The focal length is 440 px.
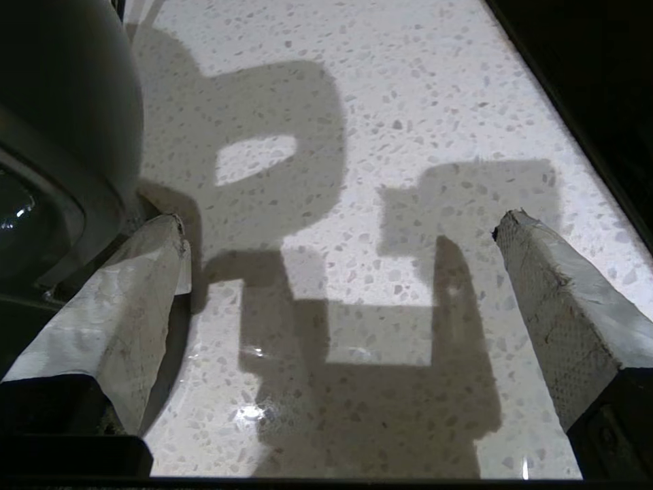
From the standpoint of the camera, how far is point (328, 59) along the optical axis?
205 millimetres

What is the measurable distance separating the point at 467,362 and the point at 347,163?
92 millimetres

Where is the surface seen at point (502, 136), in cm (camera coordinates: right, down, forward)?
(6.9, -4.3, 17.7)

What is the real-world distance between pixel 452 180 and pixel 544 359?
0.088 meters

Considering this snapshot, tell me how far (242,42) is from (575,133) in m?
0.155

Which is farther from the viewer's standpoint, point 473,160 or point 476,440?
point 473,160

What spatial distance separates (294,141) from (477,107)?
0.255 feet

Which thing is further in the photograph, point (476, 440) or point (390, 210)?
point (390, 210)

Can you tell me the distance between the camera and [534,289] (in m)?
0.113

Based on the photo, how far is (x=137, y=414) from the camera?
0.299 feet

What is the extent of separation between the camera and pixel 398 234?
176 millimetres

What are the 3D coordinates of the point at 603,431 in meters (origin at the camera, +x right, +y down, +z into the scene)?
(0.050, 0.034, 0.082)

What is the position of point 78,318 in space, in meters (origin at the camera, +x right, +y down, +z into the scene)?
(-0.049, 0.015, 0.084)

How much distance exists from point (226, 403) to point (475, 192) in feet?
0.418

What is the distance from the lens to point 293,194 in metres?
0.190

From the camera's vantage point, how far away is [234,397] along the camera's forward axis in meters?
0.170

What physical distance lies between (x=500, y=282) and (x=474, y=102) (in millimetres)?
75

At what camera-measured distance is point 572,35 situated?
18.2 centimetres

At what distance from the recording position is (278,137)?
7.82 inches

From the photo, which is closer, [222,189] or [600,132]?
[600,132]

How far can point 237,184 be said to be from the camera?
19.7cm
